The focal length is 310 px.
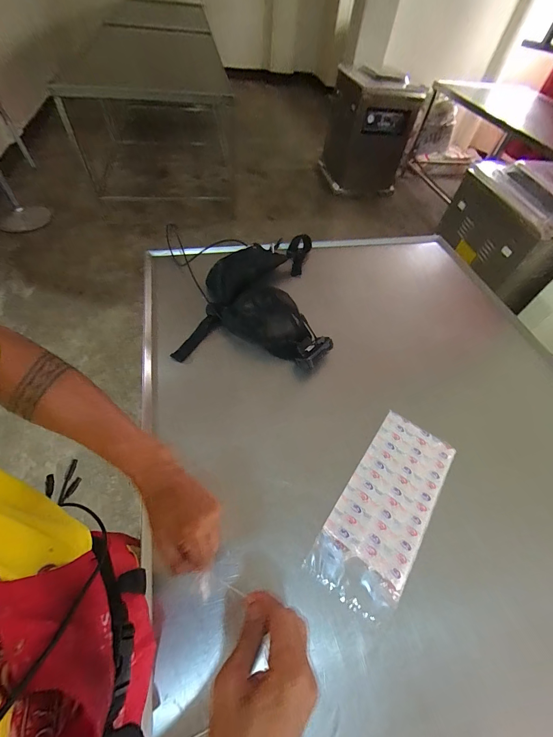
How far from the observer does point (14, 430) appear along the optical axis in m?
1.26

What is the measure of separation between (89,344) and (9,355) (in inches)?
62.65

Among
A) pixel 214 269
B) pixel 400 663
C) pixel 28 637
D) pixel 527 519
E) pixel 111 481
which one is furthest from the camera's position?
pixel 111 481

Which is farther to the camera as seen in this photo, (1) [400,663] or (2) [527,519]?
(2) [527,519]

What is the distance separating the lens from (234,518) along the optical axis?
1.818 feet

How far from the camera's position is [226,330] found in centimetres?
79.7

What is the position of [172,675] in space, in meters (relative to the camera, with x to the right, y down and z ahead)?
(-0.145, 0.430, 0.428)

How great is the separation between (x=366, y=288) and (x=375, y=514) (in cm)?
68.6

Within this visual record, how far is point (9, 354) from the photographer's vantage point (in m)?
0.33

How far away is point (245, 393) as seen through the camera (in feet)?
2.41

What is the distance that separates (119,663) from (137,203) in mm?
2381

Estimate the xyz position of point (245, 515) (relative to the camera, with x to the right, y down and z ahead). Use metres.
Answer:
(-0.057, 0.268, 0.559)

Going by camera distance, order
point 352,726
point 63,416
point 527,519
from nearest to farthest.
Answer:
point 63,416, point 352,726, point 527,519

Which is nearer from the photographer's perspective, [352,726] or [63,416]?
[63,416]

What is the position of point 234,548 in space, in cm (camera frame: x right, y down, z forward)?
(-7.2, 30.9, 52.6)

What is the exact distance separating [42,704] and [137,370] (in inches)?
60.68

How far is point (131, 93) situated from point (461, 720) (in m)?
2.19

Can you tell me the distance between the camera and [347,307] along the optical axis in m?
0.96

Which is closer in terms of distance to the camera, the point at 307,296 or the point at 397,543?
the point at 397,543

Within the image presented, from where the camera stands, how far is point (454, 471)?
2.339 feet

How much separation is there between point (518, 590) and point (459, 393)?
0.41 m

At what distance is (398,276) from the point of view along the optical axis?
1.01 m

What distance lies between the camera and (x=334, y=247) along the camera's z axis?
1.08 meters
